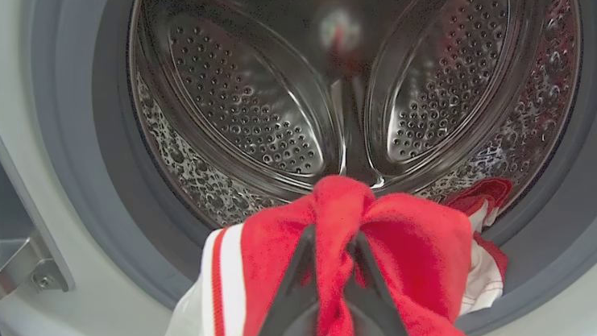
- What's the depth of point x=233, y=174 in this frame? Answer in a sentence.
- Seen from the camera, point x=233, y=174 lies at a depth of 59 centimetres.
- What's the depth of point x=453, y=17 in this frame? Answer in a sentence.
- Seen from the camera, point x=453, y=17 lies at a depth of 50 centimetres.
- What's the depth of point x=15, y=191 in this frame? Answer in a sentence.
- Seen from the camera, point x=15, y=191 lies at a depth of 21 centimetres.
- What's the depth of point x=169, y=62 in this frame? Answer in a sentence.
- Seen from the camera, point x=169, y=62 lies at a depth of 55 centimetres.
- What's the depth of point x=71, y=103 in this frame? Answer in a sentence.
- Seen from the camera, point x=71, y=103 lies at a depth of 19 centimetres.
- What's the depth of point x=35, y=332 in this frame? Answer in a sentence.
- Seen from the camera, point x=35, y=332 lies at a depth of 25 centimetres.
